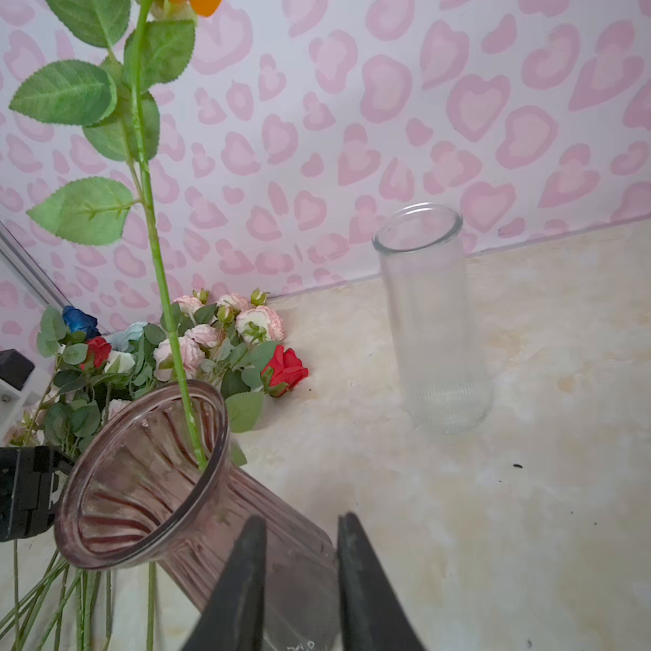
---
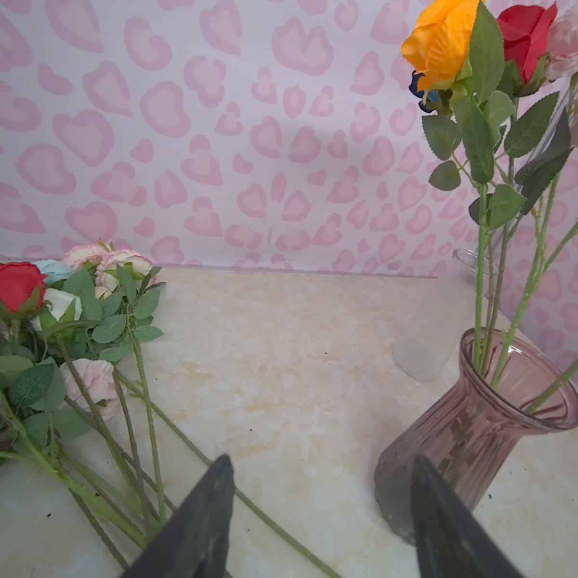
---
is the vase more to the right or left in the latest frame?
Right.
